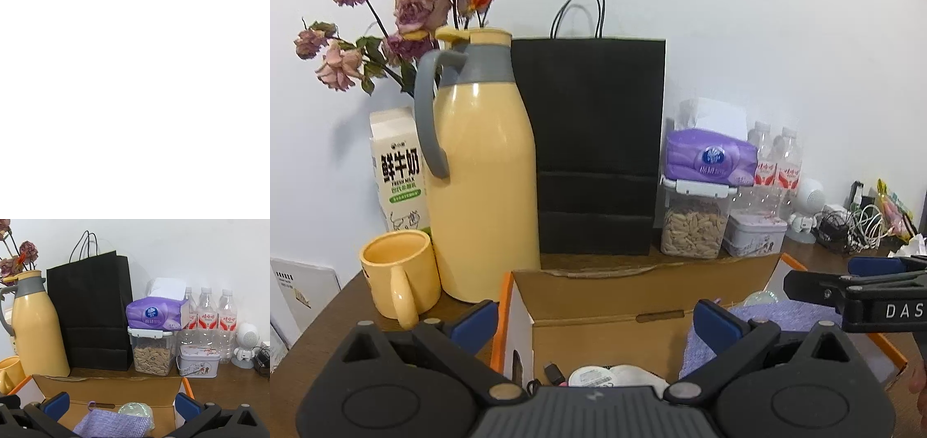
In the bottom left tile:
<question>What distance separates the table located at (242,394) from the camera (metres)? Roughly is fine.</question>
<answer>about 0.30 m</answer>
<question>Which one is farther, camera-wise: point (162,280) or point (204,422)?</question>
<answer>point (162,280)</answer>
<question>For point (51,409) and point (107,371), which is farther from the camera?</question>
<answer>point (107,371)</answer>
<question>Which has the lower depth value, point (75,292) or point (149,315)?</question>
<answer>point (149,315)</answer>
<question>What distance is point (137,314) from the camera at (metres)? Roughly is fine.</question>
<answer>about 0.39 m</answer>
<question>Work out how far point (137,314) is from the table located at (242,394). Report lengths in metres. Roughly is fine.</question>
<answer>about 0.32 m</answer>
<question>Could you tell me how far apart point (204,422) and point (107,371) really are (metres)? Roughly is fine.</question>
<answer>about 0.41 m</answer>
